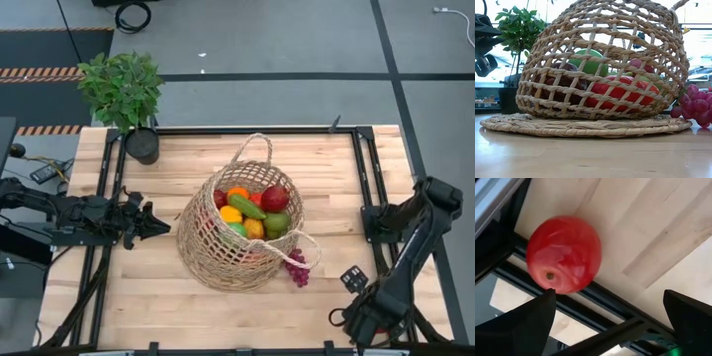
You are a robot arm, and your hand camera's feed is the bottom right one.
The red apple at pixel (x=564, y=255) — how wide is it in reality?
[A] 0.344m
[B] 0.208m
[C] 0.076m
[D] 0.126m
[C]
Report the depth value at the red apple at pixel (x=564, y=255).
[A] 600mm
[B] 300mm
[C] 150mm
[C]
